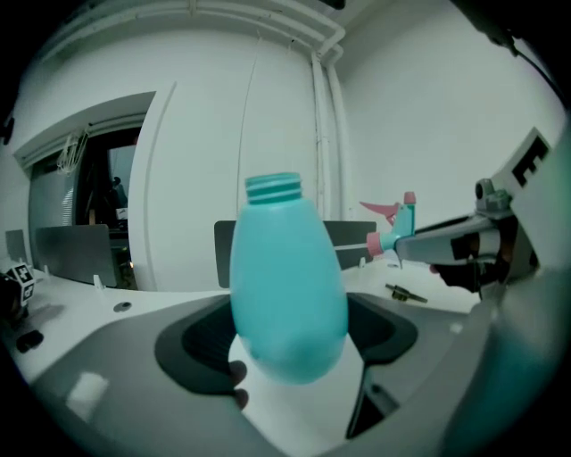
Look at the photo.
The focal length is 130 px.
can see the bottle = Yep
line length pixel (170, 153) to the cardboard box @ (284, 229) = Cardboard box not visible
